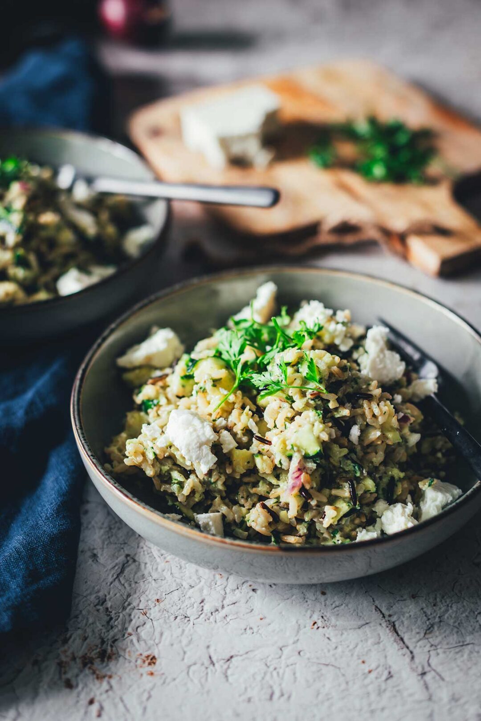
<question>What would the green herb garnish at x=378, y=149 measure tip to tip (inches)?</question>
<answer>That's around 3.3 in.</answer>
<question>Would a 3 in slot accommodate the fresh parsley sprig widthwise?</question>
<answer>Yes.</answer>
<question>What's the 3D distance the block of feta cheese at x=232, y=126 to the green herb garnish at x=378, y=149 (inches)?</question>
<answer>4.0 in</answer>
